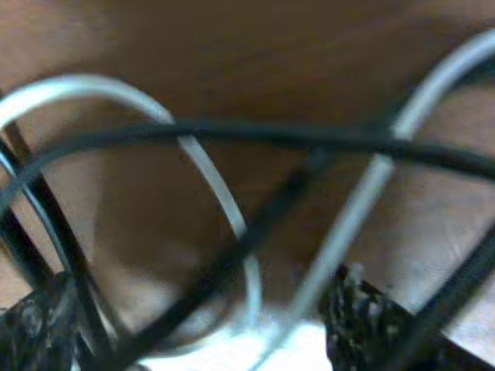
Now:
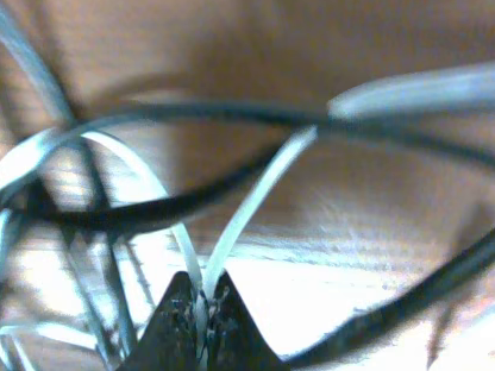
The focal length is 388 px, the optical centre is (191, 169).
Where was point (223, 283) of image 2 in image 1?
on the gripper
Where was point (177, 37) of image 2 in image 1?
[68, 51]
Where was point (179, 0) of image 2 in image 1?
[60, 16]
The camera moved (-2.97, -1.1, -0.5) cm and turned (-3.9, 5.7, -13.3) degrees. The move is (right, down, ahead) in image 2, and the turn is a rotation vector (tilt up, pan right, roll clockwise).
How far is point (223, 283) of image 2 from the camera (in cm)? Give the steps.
Match in image 1: it moves with the camera, so can't triangulate
Depth ≈ 8.8 cm
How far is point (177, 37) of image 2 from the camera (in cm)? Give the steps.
Match in image 1: (68, 51)
Lens distortion: small
With the camera's turn undone = (68, 51) rotated by (3.9, -5.7, 13.3) degrees = (56, -15)
Parallax in x = 56 - 177 = -121 px
Pixels from centre = 56 - 191 = -135 px
Depth = (focal length · move right - pixels from centre · move ahead) / parallax = (388 · (-2.97) - (-135) · (-0.5)) / (-121) = (-1152.36 - 67.5) / (-121) = -1219.86 / (-121) = 10.1 cm
